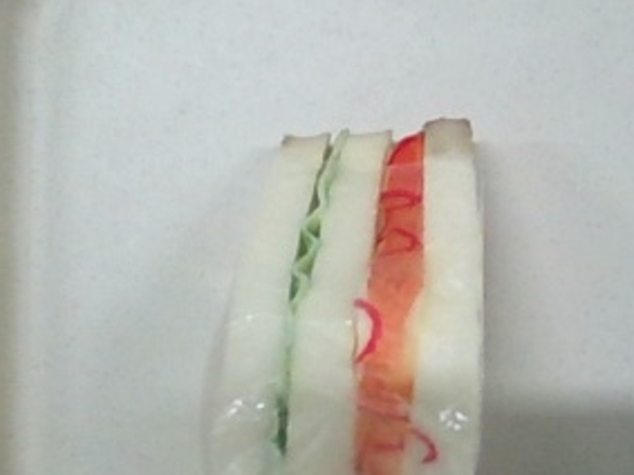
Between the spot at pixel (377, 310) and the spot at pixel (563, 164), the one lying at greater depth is the spot at pixel (563, 164).
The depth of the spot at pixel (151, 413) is 9 inches.
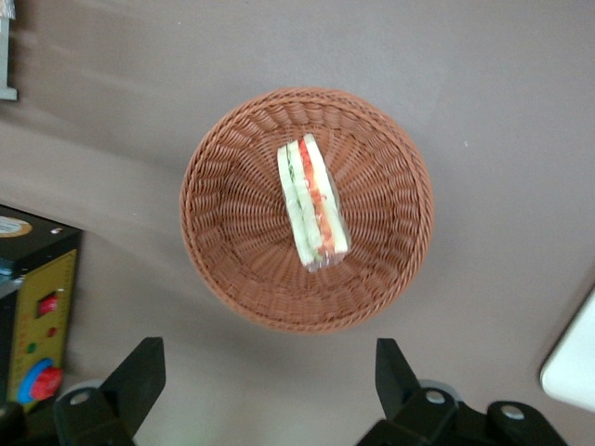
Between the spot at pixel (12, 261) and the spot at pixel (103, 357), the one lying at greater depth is the spot at pixel (103, 357).
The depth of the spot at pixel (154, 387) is 6 inches.
